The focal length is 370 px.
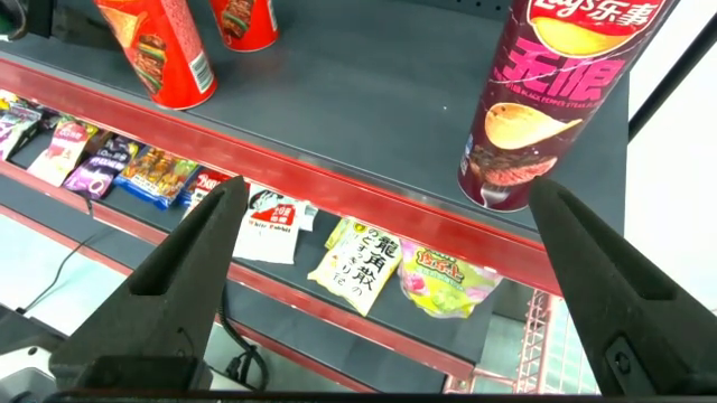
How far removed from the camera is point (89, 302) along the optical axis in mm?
1238

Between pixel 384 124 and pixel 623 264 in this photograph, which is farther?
pixel 384 124

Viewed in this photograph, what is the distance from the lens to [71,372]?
0.064 metres

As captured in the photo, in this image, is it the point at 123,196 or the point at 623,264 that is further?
the point at 123,196

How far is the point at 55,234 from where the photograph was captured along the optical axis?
4.267 ft

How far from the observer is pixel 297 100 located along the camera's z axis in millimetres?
364

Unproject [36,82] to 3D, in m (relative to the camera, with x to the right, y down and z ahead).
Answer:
(-0.358, -0.135, 0.410)

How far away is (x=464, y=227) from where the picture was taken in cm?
28.9

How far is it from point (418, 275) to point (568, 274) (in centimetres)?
52.0

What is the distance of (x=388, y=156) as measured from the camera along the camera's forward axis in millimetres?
319

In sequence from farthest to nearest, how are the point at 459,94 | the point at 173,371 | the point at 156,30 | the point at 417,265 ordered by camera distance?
the point at 417,265 > the point at 459,94 > the point at 156,30 > the point at 173,371

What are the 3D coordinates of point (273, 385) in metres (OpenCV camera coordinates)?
(-0.237, 0.536, 1.062)

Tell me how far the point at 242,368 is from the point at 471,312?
728mm

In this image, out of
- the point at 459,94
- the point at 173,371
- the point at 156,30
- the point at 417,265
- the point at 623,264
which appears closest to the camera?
the point at 173,371

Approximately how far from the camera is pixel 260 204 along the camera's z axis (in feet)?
2.448

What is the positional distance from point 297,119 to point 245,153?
0.058 metres

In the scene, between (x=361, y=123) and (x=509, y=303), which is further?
(x=509, y=303)

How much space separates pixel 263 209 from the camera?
74.1 centimetres

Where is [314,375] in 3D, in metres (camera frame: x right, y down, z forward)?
(-0.121, 0.511, 1.071)

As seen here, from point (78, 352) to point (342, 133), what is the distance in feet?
0.939

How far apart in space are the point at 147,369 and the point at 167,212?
810 millimetres

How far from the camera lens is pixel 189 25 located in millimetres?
308

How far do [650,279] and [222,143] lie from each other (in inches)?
13.04
